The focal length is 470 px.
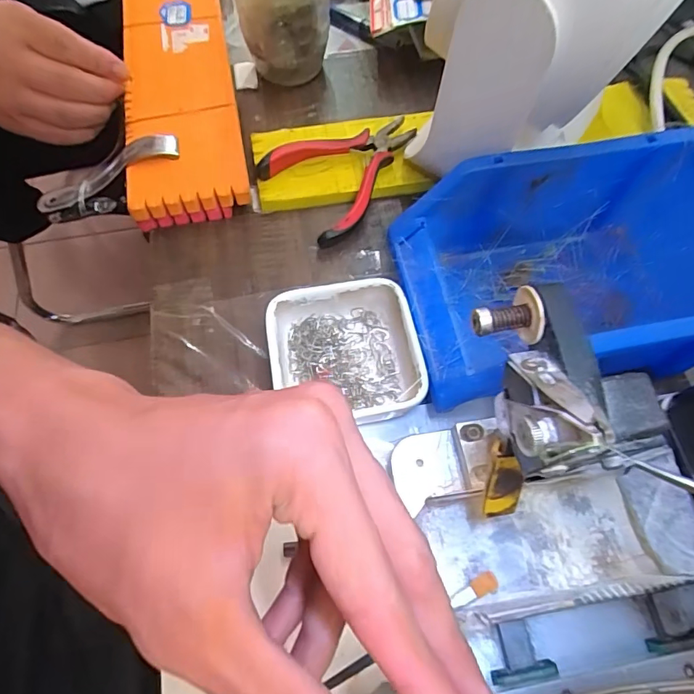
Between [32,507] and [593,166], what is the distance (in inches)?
11.76

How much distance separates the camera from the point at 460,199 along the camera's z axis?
265 millimetres

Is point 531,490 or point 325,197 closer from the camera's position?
point 531,490

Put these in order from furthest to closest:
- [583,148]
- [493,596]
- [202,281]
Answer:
1. [202,281]
2. [583,148]
3. [493,596]

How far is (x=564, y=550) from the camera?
222 millimetres

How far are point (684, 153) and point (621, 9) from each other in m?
0.102

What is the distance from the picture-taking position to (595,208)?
0.284 meters

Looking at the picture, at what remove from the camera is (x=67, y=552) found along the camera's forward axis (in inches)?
4.57

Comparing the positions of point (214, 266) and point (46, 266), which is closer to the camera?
point (214, 266)

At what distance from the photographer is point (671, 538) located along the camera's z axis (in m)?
0.208

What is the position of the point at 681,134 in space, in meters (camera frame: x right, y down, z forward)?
(0.181, -0.115, 0.256)

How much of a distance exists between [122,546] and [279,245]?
244mm

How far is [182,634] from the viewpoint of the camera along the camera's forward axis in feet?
0.355

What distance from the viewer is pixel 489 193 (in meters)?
0.264

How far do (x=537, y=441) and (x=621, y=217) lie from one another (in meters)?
0.222

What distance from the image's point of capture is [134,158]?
333mm

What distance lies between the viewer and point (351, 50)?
1.385 feet

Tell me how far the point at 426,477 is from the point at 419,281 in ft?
0.358

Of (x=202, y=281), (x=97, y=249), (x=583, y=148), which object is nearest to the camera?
(x=583, y=148)

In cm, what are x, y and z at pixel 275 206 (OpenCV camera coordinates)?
(-5.1, -10.0, 33.6)

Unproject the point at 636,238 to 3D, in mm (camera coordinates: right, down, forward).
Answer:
(181, -68, 296)

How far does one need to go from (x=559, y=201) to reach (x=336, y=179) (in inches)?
5.86

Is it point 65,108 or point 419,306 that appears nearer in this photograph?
point 419,306
